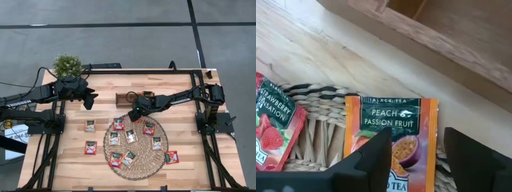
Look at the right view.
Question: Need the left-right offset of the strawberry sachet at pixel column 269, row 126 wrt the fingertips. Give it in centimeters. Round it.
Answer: Left: 12cm.

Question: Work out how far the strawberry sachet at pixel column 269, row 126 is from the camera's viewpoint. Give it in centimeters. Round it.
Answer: 15cm.

